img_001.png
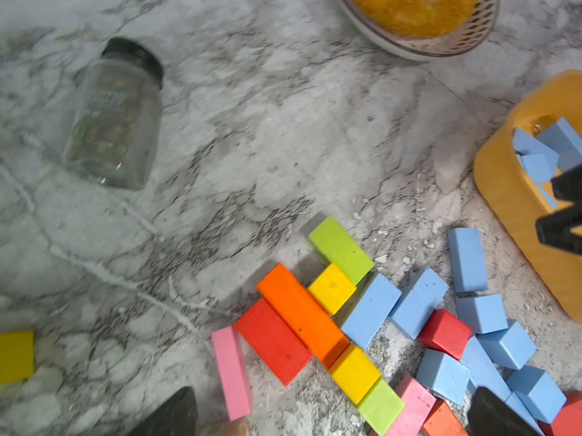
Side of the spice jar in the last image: left.
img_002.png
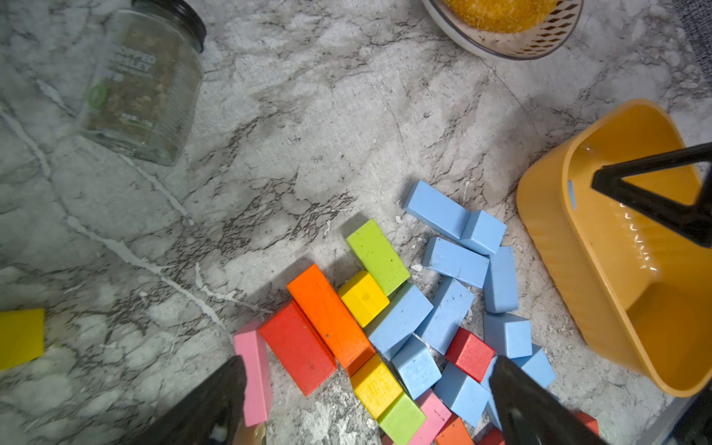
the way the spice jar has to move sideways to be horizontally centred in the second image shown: right.
